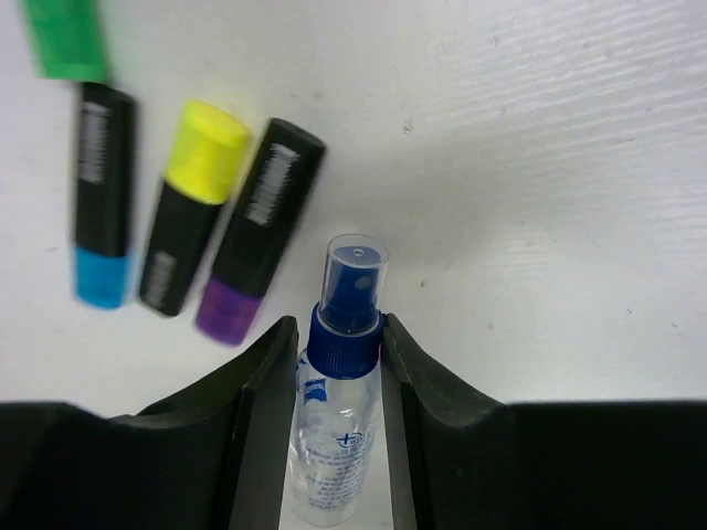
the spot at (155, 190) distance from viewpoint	193 mm.
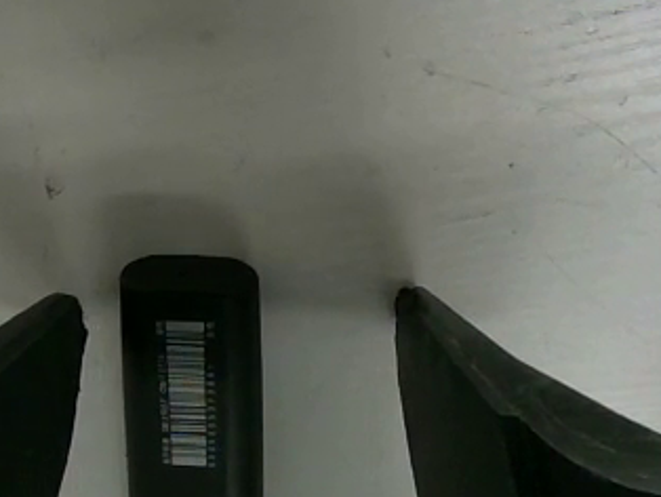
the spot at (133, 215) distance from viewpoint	140 mm.
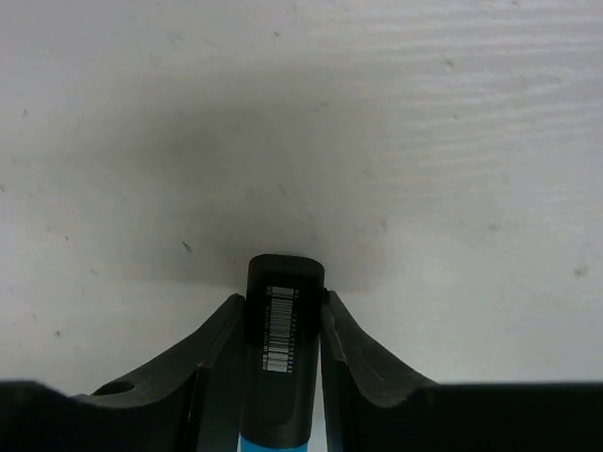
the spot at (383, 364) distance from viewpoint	85 mm.
